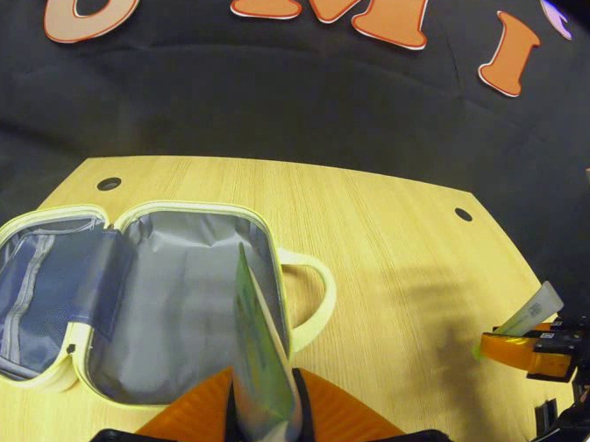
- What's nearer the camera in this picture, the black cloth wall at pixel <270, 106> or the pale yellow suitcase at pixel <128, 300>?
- Looking at the black cloth wall at pixel <270, 106> and the pale yellow suitcase at pixel <128, 300>, the camera sits closer to the pale yellow suitcase.
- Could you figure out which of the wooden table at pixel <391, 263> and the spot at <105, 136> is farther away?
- Of the two, the wooden table at pixel <391, 263> and the spot at <105, 136>, the farther is the spot at <105, 136>.
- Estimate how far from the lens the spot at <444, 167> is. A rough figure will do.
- Relative to the camera, the spot at <444, 167> sits at a depth of 711 millimeters.
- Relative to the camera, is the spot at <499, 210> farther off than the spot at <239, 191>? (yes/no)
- yes
